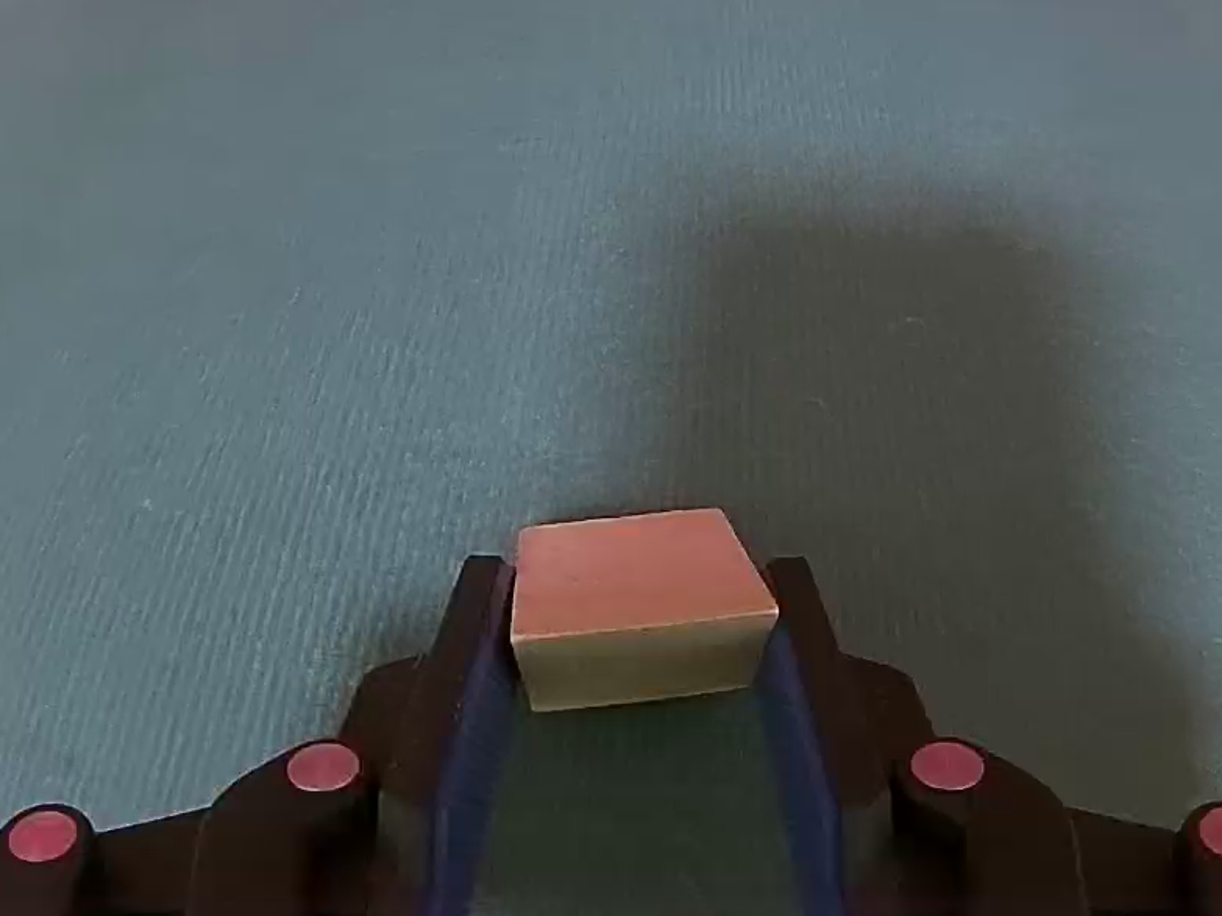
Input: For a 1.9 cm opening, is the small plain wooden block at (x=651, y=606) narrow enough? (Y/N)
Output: N.
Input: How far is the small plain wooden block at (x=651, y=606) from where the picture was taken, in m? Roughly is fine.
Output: Approximately 0.11 m.
